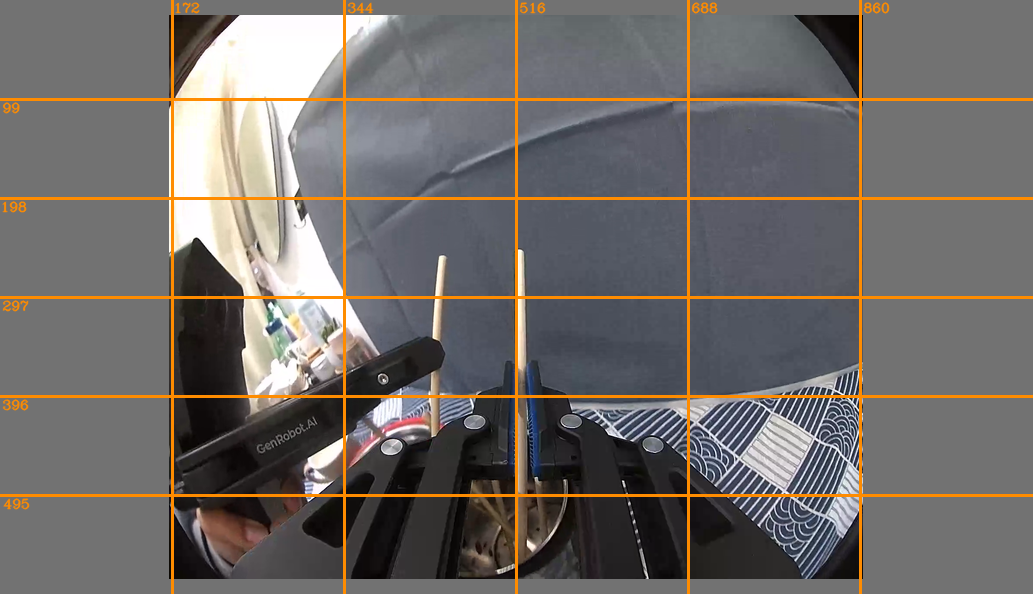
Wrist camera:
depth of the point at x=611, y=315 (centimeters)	24.5
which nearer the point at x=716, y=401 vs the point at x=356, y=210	point at x=716, y=401
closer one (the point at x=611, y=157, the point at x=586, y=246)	point at x=611, y=157
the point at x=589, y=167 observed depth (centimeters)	18.3
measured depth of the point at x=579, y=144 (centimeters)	17.5
